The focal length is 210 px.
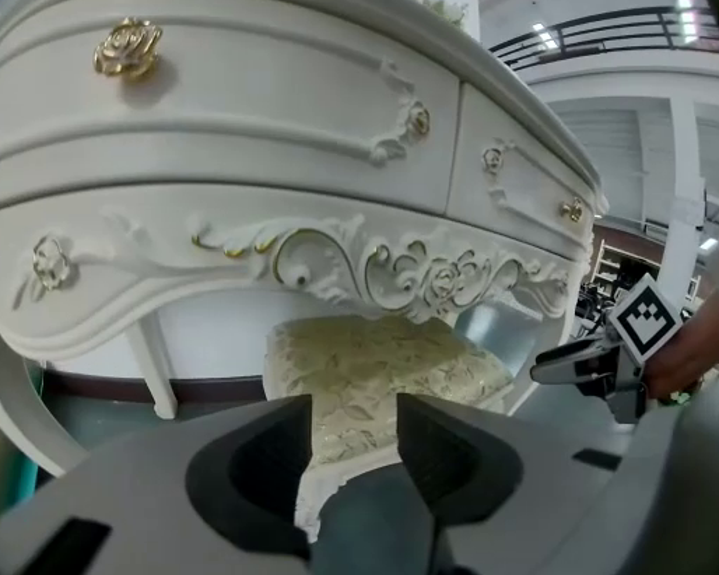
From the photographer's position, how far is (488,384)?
0.786ft

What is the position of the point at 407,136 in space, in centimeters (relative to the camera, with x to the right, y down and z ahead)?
(3.0, -9.4, 11.5)

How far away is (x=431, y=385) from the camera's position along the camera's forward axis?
0.22 meters

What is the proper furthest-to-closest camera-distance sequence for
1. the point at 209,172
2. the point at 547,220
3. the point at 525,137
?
the point at 547,220 > the point at 525,137 > the point at 209,172

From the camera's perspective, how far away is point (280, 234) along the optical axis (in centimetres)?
10.3

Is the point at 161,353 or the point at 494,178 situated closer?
the point at 494,178

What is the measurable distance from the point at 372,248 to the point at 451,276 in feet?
0.23

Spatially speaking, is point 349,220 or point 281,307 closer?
point 349,220

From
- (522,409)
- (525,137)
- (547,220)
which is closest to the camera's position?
(525,137)

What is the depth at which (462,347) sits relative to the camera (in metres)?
0.30

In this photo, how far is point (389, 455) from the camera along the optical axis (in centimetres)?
17.0

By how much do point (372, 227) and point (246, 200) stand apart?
7.2cm

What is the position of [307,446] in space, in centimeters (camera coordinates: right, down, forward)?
(-2.5, 7.6, 8.4)

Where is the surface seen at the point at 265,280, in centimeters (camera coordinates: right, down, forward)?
(-5.1, -0.4, 10.8)

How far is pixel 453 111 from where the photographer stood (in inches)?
4.72

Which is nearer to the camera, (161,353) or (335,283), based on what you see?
(335,283)

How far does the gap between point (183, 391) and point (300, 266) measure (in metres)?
0.74

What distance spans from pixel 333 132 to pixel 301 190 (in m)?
0.04

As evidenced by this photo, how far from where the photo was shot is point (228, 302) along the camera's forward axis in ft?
1.60

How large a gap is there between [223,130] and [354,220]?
0.08m

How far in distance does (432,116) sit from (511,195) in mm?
107

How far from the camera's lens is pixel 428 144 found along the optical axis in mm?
123

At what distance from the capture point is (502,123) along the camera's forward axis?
137 mm
